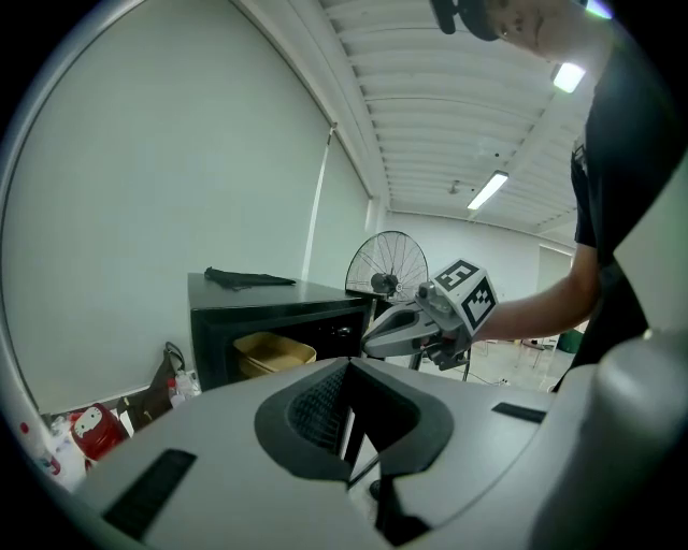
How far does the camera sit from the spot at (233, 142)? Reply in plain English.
From the viewpoint of this photo, the spot at (233, 142) is 629 millimetres away.
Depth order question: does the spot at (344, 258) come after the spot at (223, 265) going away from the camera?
Yes.
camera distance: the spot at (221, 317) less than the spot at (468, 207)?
Yes.
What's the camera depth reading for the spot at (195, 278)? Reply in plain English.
The depth of the spot at (195, 278) is 297 millimetres.
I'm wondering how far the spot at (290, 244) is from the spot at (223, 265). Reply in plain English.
As the crow flies, the spot at (223, 265) to the spot at (290, 244) is 580 millimetres.
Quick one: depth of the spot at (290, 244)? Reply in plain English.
The spot at (290, 244) has a depth from the camera of 1258 millimetres.
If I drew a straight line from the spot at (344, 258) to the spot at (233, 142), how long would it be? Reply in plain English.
As the crow flies, the spot at (344, 258) to the spot at (233, 142) is 1860 millimetres.
